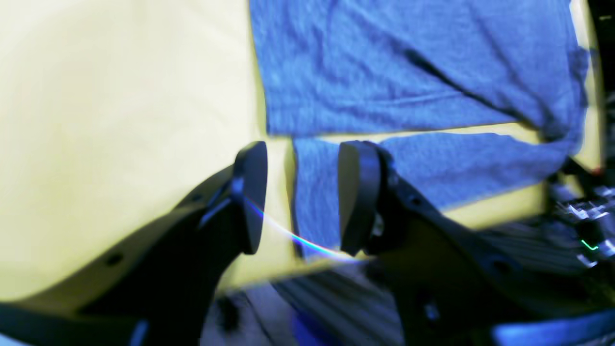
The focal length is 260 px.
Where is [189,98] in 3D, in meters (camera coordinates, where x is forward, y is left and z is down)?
(0.158, 0.075, -0.047)

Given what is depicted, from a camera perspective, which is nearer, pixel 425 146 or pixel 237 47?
pixel 237 47

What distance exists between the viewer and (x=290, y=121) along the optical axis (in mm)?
183

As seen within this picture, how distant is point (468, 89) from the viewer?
27.4 cm

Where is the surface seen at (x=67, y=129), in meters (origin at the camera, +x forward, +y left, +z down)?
(0.132, 0.125, -0.024)

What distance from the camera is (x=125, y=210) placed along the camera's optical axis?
0.143 meters

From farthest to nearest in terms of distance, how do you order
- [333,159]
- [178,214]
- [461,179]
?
[461,179] > [333,159] > [178,214]

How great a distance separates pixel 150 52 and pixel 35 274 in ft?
0.425

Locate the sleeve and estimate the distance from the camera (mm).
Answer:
(457, 163), 271 mm

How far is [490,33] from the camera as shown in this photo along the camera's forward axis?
0.956 feet

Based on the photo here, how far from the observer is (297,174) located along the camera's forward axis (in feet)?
0.607

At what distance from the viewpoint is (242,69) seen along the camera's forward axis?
0.566ft

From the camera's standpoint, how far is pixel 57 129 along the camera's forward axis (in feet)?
0.426

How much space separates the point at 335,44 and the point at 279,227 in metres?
0.145

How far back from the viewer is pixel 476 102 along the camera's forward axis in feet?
0.933

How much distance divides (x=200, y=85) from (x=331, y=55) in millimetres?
99

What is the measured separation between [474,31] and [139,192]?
1.128ft

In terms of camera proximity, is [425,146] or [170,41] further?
[425,146]
